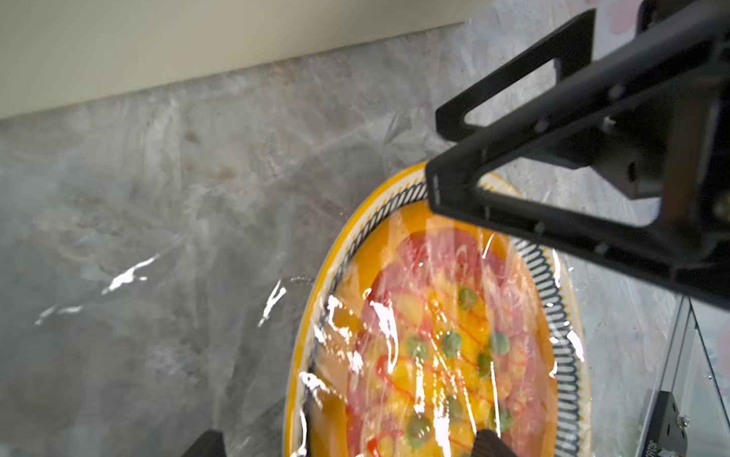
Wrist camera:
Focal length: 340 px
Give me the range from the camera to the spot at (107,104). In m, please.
About 0.114 m.
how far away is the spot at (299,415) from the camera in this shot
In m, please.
That's 0.100 m.
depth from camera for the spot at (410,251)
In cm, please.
That's 15.3 cm.
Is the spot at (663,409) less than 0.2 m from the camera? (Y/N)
N.
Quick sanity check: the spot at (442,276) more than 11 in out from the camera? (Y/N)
N.
